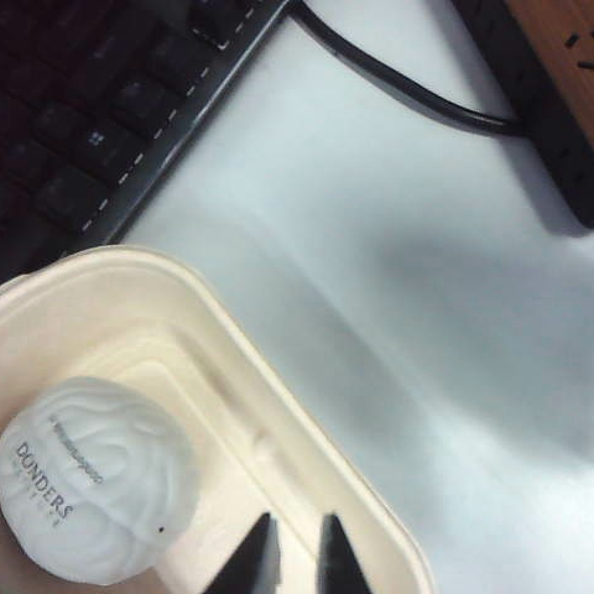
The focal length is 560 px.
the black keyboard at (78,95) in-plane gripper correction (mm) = left: 100, up: 42
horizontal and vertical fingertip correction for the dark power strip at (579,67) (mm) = right: 104, up: 48
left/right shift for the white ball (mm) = left: 71
